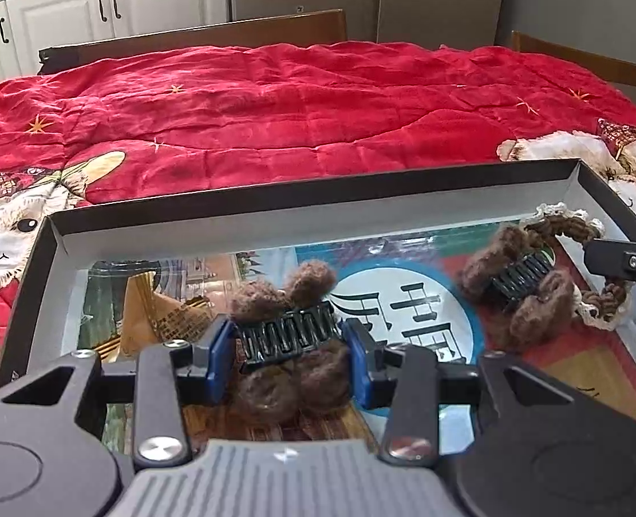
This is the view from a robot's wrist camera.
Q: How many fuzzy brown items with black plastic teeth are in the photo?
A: Two
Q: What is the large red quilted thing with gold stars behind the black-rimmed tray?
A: A red quilted cloth
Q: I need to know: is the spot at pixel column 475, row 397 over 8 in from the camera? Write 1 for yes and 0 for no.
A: 0
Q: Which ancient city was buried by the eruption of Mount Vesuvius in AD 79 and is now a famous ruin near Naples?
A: Pompeii was buried by the eruption of Mount Vesuvius.
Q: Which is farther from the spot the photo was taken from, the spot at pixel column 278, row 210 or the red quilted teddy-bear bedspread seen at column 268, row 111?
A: the red quilted teddy-bear bedspread seen at column 268, row 111
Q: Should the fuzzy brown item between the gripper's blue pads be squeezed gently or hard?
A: Gently
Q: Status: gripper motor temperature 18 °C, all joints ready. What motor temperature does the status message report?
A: 18 °C
